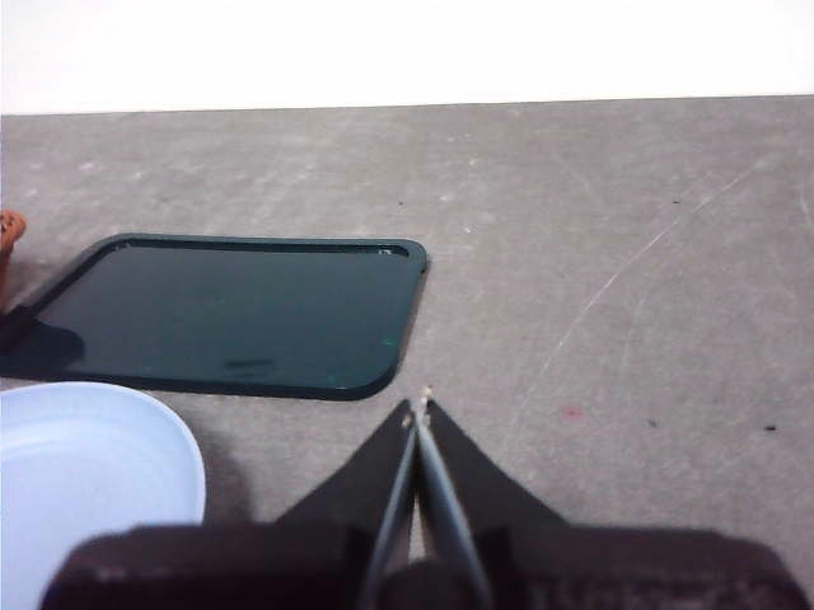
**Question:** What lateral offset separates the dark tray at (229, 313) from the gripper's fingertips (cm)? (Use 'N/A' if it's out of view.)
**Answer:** 12.0 cm left

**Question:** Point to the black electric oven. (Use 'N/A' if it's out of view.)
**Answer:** N/A

